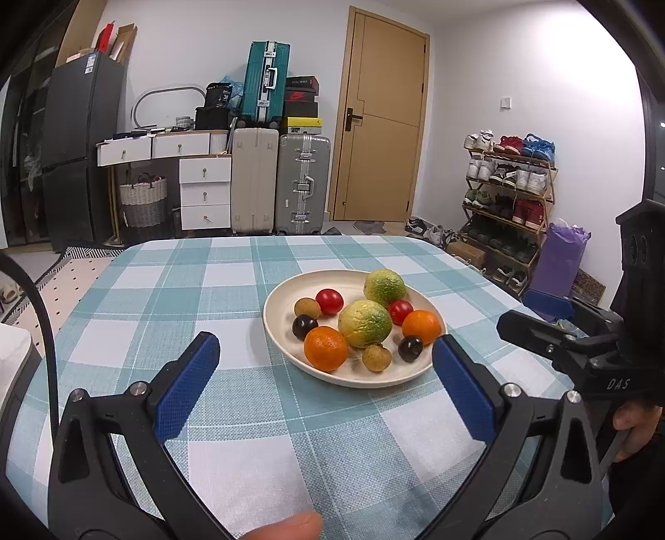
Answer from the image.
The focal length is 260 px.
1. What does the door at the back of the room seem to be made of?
The door seems to be made of wood.
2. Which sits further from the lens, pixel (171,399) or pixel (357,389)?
Pixel (357,389) is the more distant one.
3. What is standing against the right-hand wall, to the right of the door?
It is a rack with several shelves of shoes.
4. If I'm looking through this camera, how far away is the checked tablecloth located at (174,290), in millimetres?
The camera is 348 millimetres from the checked tablecloth located at (174,290).
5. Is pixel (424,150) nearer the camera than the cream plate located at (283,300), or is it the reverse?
The closer one is the cream plate located at (283,300).
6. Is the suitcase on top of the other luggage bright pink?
No, it's teal green.
